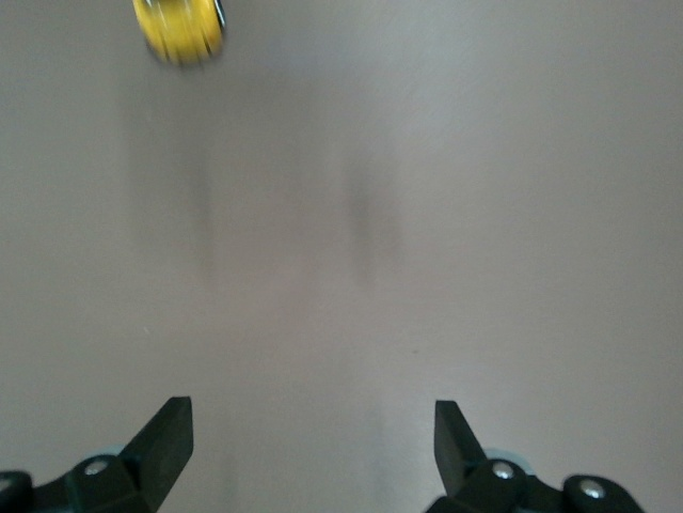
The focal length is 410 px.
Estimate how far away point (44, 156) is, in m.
0.26
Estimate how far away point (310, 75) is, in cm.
24.7
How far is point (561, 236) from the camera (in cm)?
24.4
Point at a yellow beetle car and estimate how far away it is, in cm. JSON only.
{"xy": [181, 29], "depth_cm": 23.5}
